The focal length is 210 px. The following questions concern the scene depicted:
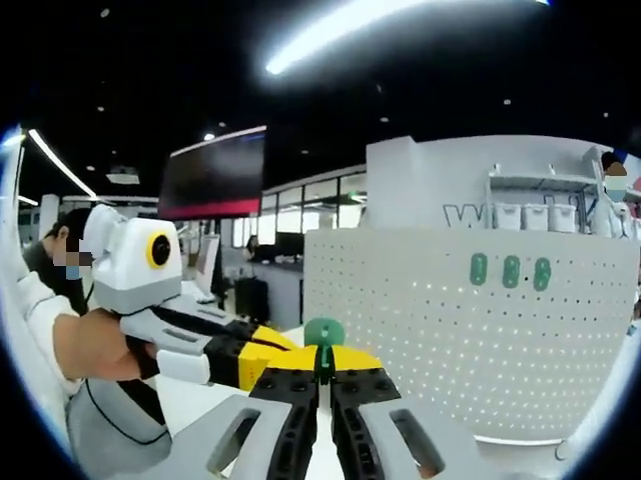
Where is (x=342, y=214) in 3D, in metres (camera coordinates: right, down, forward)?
(0.346, -0.654, 4.111)

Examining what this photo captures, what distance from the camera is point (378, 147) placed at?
2843 millimetres

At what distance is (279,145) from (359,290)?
3496mm

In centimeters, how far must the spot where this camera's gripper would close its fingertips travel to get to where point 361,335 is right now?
29.3

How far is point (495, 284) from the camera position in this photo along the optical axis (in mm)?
222

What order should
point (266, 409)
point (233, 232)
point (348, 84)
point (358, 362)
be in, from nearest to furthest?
point (266, 409)
point (358, 362)
point (348, 84)
point (233, 232)

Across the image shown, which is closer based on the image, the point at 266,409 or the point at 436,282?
the point at 266,409

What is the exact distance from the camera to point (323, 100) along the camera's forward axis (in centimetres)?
213.5

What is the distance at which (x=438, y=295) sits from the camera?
28.6 centimetres

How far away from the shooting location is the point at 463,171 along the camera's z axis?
219.3cm

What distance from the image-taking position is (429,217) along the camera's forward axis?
2561mm

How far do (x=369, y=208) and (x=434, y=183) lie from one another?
1.005 m

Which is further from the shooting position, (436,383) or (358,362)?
(436,383)

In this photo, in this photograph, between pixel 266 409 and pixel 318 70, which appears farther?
pixel 318 70

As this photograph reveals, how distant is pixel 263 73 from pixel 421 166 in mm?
2314

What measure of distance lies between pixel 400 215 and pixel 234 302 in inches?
110.67

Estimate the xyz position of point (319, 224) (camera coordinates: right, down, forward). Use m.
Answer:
(-0.091, -0.495, 4.468)

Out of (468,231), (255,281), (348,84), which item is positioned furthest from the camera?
(255,281)

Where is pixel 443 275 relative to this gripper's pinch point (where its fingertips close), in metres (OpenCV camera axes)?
(0.167, -0.014, 0.154)

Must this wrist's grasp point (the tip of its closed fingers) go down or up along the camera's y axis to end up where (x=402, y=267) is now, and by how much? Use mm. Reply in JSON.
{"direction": "up", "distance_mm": 23}

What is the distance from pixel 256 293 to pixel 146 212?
3940mm

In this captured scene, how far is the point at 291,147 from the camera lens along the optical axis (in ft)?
10.953

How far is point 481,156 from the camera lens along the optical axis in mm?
1980

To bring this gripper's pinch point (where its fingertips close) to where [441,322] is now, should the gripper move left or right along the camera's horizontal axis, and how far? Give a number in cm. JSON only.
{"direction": "right", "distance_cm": 17.0}

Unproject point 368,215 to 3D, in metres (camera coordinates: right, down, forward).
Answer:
(0.616, -0.457, 2.925)

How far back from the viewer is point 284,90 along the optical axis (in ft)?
6.351

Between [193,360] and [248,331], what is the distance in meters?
0.051
